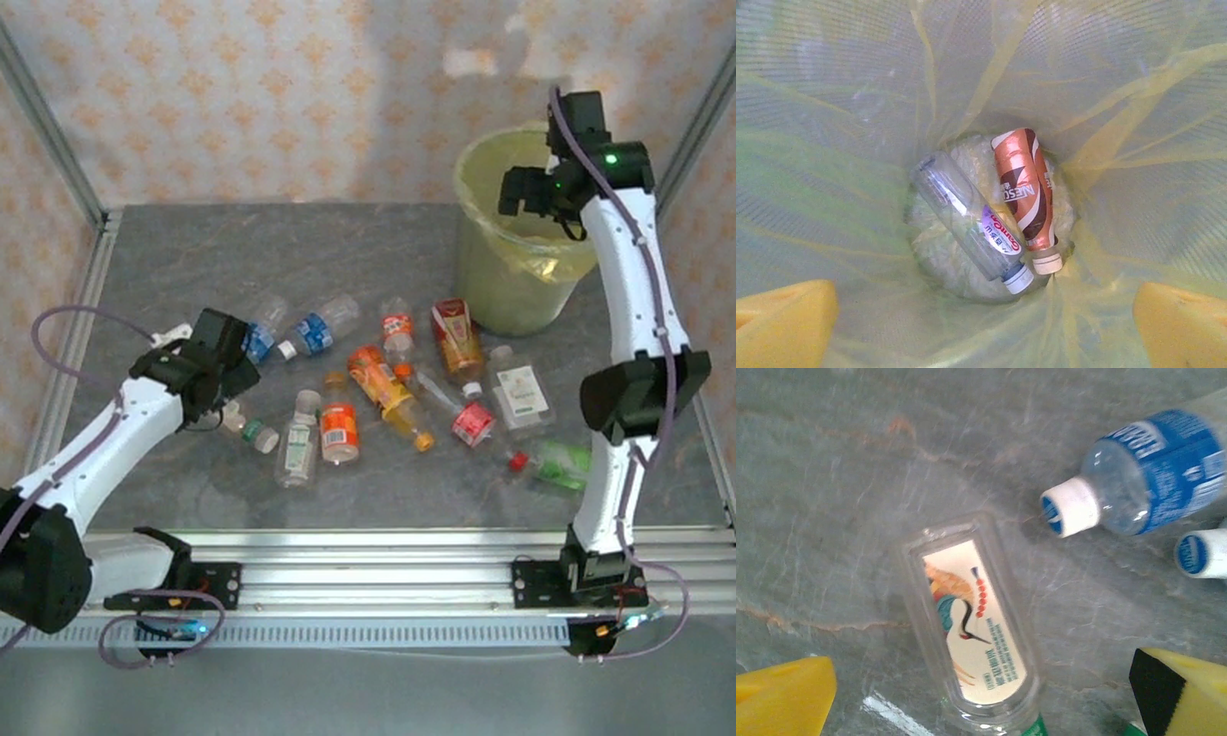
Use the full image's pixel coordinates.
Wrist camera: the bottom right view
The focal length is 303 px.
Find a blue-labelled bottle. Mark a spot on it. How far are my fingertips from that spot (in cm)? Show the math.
Where the fingertips would meet: pixel (981, 664), depth ~ 9.4 cm
Blue-labelled bottle: pixel (1142, 471), depth ~ 15.3 cm
Ahead = object depth - fingertip depth = 15.3 - 9.4 = 5.9 cm
Right of the fingertips ~ 8.3 cm
Down from the fingertips ~ -7.6 cm
Straight-line distance = sqrt(ahead**2 + right**2 + down**2) = sqrt(5.9**2 + 8.3**2 + (-7.6)**2) = 12.7 cm
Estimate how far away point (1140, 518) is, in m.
0.166
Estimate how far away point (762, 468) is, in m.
0.194
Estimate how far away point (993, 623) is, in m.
0.143
